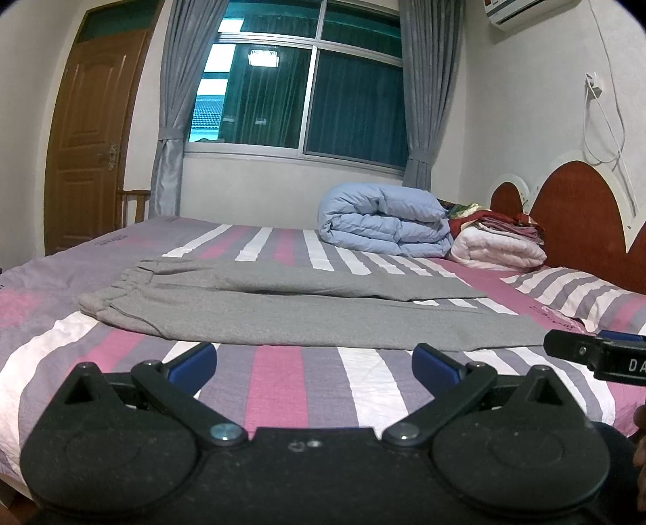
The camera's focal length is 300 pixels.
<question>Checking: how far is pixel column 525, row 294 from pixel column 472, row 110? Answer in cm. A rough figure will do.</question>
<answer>173 cm.</answer>
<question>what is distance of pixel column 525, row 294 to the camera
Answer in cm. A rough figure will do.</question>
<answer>83 cm.</answer>
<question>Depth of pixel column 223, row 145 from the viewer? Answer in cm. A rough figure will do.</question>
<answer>181 cm.</answer>
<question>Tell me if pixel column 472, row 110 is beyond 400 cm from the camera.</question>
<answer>No.</answer>
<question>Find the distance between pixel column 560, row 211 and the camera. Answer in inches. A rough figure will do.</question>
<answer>41 in.</answer>
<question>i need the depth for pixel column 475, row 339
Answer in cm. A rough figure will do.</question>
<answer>45 cm.</answer>
